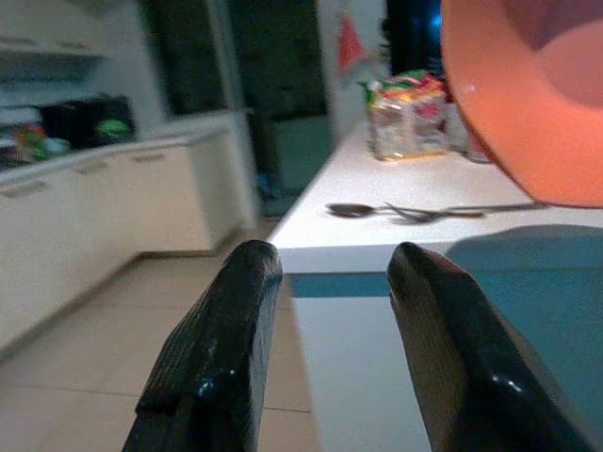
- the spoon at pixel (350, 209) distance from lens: 20 in
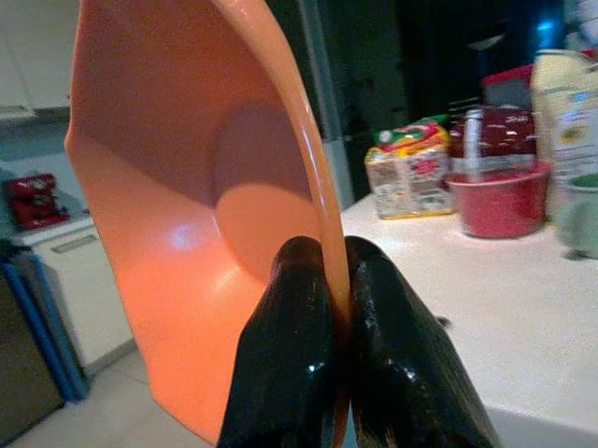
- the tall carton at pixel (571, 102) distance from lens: 17 in
